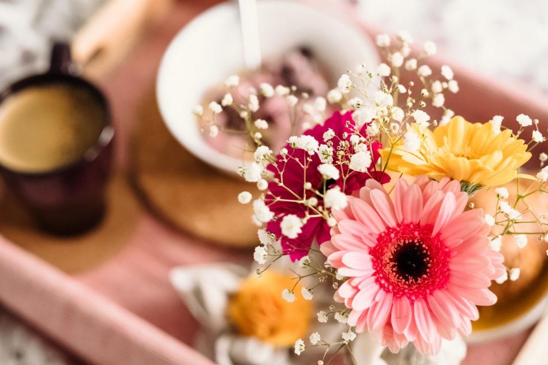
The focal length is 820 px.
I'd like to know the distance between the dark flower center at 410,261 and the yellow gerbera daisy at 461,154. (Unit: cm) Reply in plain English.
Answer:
Roughly 6.8 centimetres in a straight line.
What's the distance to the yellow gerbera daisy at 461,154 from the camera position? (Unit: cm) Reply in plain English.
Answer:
Somewhere near 46.7 centimetres.
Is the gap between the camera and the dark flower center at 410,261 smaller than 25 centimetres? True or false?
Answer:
false
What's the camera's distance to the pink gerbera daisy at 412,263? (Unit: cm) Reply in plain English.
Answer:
Roughly 45.6 centimetres from the viewpoint.
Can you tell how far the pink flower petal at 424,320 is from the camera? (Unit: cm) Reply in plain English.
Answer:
Roughly 44.2 centimetres from the viewpoint.
